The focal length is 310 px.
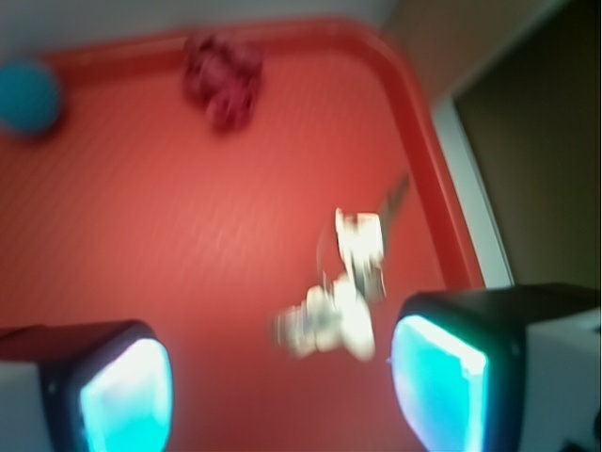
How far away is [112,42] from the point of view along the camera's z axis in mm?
183

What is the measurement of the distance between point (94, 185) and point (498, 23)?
24.0 centimetres

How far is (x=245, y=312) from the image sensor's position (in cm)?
18.0

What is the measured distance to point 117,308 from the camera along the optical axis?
168 millimetres

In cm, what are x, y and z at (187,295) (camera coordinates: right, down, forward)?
(-5.6, 3.7, 17.6)

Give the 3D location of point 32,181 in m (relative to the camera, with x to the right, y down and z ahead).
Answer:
(-0.149, -0.029, 0.172)

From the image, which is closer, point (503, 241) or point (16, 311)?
point (16, 311)

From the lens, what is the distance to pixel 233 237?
0.609ft

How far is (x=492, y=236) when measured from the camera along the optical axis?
21.9 centimetres

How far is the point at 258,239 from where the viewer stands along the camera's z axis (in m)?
0.19

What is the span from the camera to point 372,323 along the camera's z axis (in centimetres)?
19.0

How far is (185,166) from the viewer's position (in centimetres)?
18.8

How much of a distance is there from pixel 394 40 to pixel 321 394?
239 millimetres

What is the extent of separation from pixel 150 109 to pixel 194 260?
0.10 meters

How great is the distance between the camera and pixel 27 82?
15.6 centimetres

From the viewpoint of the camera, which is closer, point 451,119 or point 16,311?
point 16,311

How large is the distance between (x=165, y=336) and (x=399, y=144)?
0.635ft

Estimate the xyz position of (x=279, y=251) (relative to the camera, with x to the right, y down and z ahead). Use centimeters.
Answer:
(-0.4, 1.3, 18.9)

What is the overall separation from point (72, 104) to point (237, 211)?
0.403ft

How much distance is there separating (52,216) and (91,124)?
60 mm
